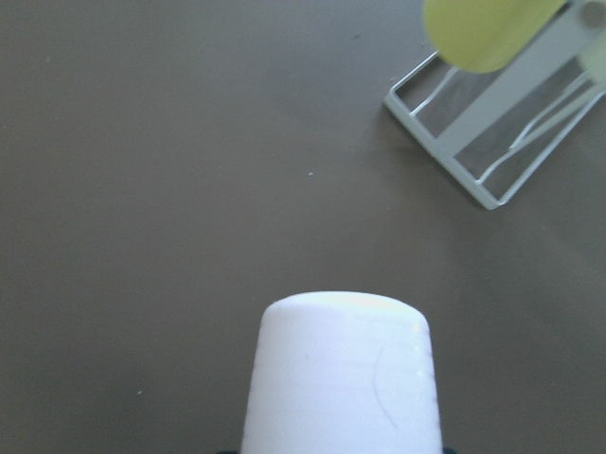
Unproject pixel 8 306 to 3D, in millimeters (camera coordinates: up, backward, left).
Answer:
(-49, -280, 189)

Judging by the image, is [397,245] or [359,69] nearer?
[397,245]

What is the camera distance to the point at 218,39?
33.7 cm

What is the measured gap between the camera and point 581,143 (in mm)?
367

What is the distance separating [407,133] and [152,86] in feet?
0.641

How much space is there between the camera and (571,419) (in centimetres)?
32.1

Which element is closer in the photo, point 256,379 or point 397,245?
point 256,379

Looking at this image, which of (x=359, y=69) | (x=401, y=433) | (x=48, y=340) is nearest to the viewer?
(x=401, y=433)

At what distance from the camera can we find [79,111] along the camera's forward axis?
1.021 feet

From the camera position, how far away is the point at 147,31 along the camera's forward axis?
0.329 m

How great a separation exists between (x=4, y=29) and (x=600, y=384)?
1.674 feet

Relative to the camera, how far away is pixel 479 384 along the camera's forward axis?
316 millimetres

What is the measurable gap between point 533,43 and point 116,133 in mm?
275

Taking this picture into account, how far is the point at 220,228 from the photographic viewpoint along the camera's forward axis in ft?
1.019

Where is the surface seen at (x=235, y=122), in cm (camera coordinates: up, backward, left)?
(8.0, -32.7, 5.1)

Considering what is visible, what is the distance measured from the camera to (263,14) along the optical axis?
1.135 ft

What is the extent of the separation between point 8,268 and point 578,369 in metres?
0.407

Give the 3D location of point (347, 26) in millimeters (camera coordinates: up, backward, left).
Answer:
(165, -355, -35)

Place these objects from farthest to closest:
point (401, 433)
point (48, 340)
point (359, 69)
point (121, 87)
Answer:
point (359, 69) → point (121, 87) → point (48, 340) → point (401, 433)

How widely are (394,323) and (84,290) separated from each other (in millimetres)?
243

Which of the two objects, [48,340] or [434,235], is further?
[434,235]

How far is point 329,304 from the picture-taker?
11.4 cm

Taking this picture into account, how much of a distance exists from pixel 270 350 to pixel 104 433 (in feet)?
0.714
